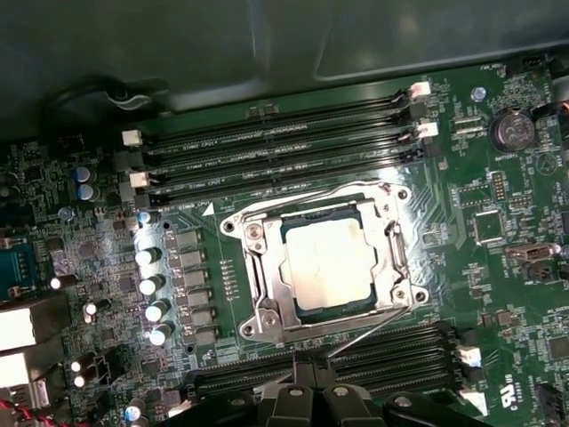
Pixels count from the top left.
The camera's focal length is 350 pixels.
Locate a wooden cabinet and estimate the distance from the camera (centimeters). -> I'd need a view that shows the wooden cabinet, and this one doesn't.
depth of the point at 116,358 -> 18 centimetres
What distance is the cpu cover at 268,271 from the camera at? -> 18 centimetres
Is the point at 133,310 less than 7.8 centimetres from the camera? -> No
